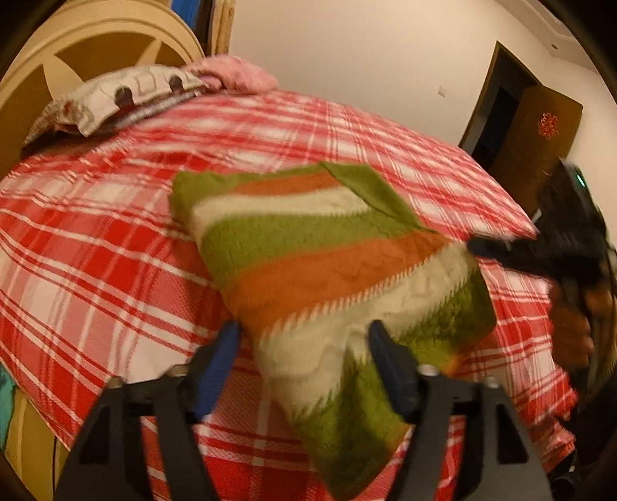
deeper object, the pink cloth seen at (235, 73) vs the point at (278, 68):
The point at (278, 68).
dist the pink cloth seen at (235, 73) to the folded knit garment seen at (328, 262):
1.06 m.
depth at the folded knit garment seen at (328, 262):
0.16 m.
foreground pick, the point at (346, 101) vs the point at (127, 163):
The point at (127, 163).
depth difference (the point at (443, 320) farther than the point at (227, 354)):
0.07 m.
the point at (321, 122) camera distance:
0.62 m.
measured depth of the point at (242, 189):
0.21 m.
dist the point at (346, 101) to the point at (227, 354):
2.17 m.
